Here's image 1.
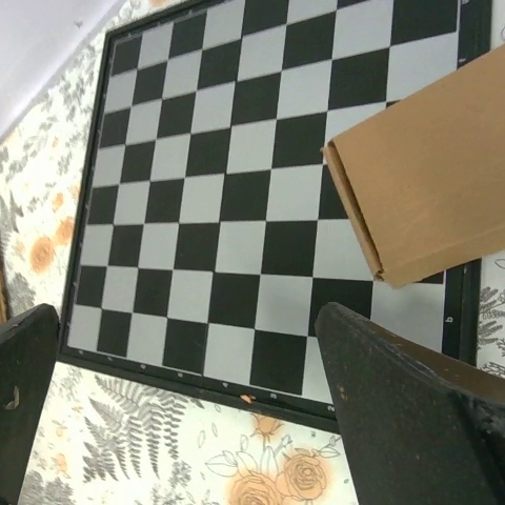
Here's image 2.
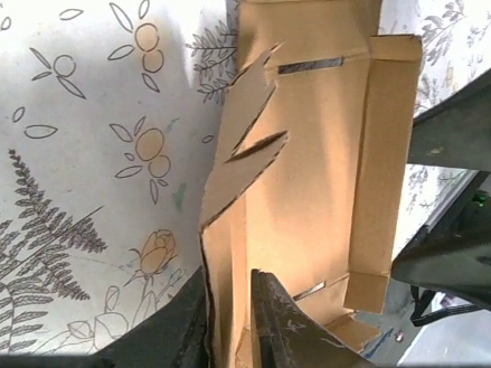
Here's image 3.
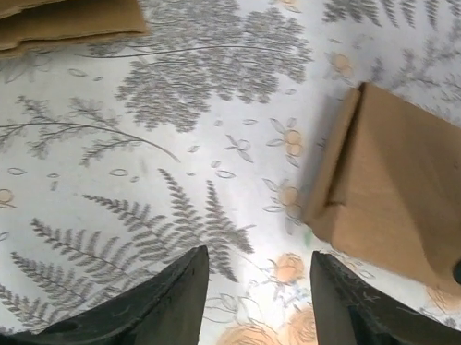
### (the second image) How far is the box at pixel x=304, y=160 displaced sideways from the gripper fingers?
right 3.1 centimetres

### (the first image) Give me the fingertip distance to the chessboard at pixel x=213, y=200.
19.0 centimetres

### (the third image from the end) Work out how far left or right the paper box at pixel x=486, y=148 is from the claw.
right 13.8 centimetres

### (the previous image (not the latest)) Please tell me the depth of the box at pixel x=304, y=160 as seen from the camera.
23.2 centimetres

